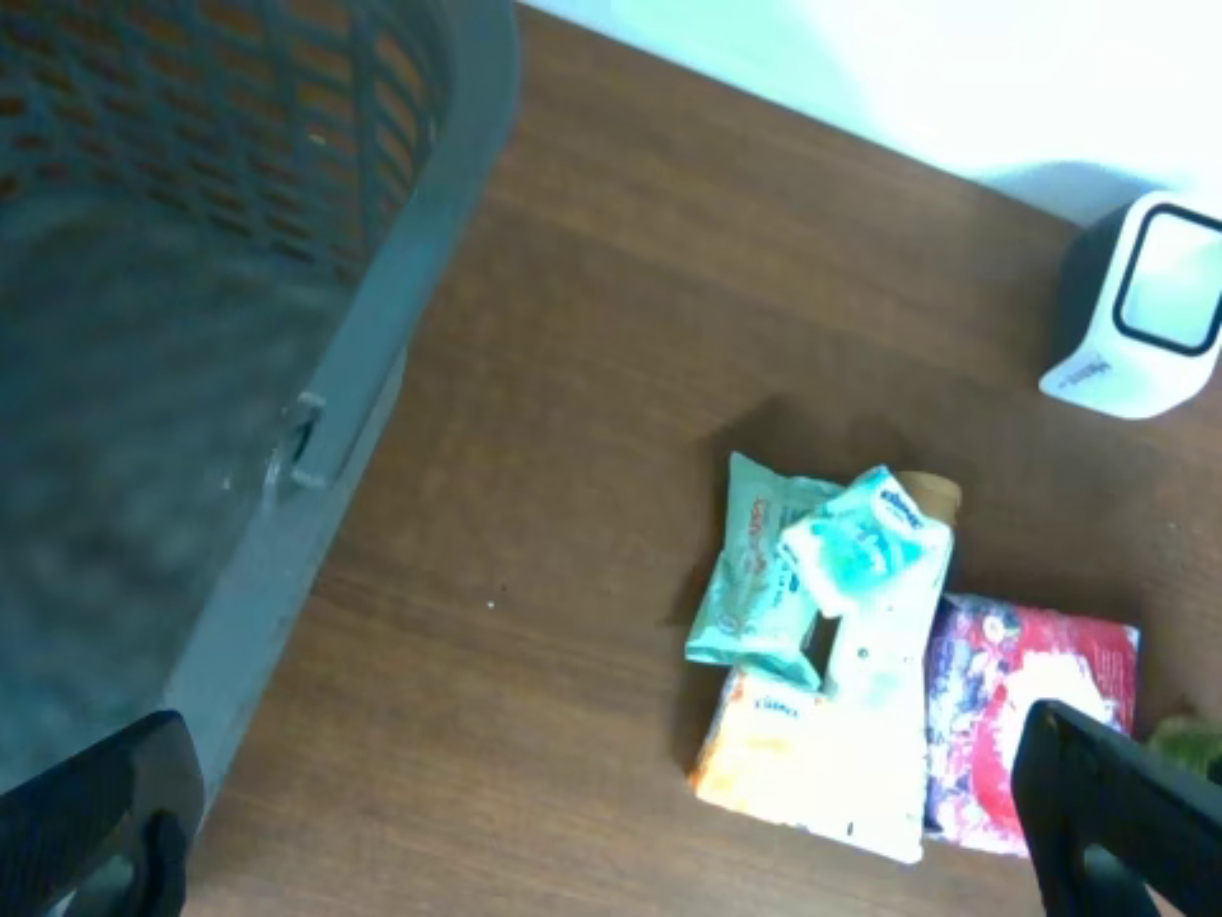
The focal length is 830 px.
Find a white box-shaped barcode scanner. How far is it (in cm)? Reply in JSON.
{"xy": [1157, 258], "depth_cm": 51.0}
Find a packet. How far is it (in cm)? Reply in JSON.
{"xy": [754, 615], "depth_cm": 46.1}
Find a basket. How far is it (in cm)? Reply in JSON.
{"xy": [138, 194], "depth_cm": 44.4}
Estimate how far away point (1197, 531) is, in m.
0.568
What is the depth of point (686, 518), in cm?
50.4
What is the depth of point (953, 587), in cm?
52.5
